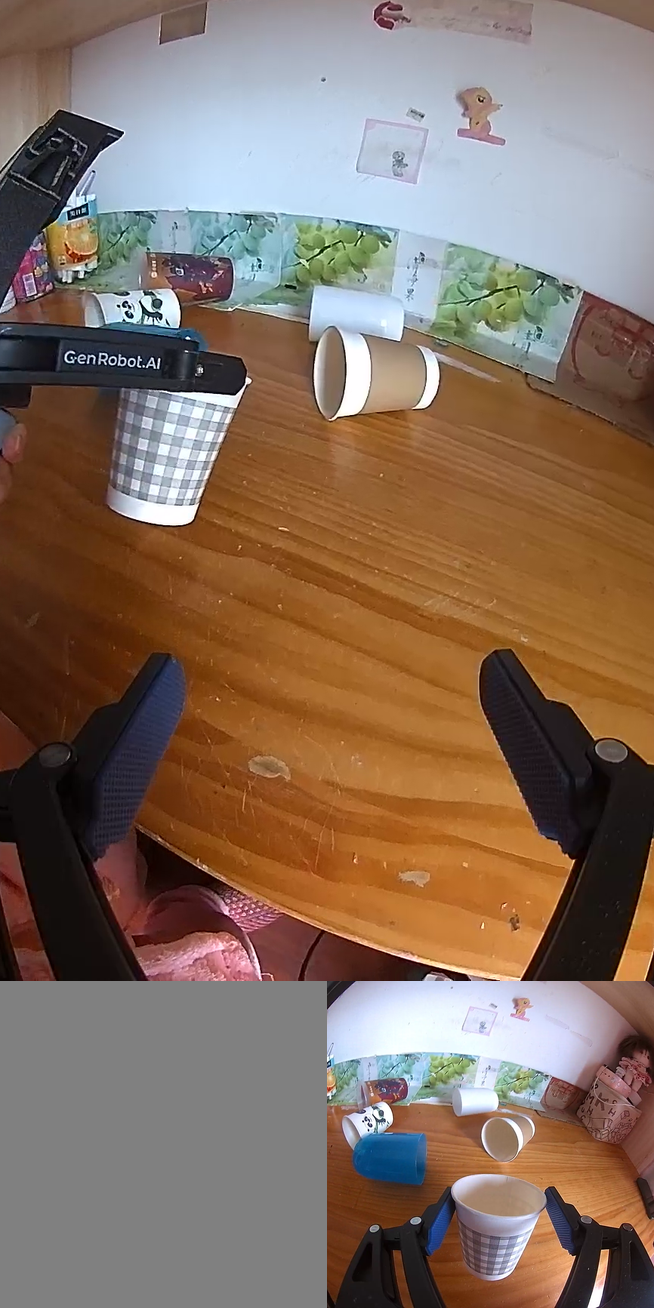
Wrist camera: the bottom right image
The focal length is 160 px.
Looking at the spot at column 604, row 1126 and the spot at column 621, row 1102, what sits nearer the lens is the spot at column 621, row 1102.
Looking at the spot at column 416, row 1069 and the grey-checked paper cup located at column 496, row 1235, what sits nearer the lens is the grey-checked paper cup located at column 496, row 1235.
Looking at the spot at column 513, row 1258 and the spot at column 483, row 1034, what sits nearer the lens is the spot at column 513, row 1258.
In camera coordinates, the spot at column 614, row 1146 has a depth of 41.8 centimeters.
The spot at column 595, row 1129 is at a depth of 40.7 centimeters.
